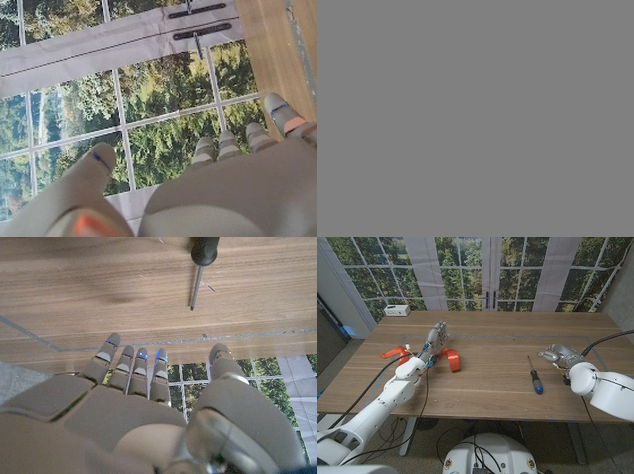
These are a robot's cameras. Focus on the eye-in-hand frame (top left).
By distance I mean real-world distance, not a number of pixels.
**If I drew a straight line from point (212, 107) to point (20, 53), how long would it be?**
About 43.8 centimeters.

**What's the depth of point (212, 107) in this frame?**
About 50.1 centimeters.

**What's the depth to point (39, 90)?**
About 57.7 centimeters.

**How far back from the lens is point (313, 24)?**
About 19.1 centimeters.

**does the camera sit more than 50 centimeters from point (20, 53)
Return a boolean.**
True

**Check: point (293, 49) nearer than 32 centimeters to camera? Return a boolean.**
True

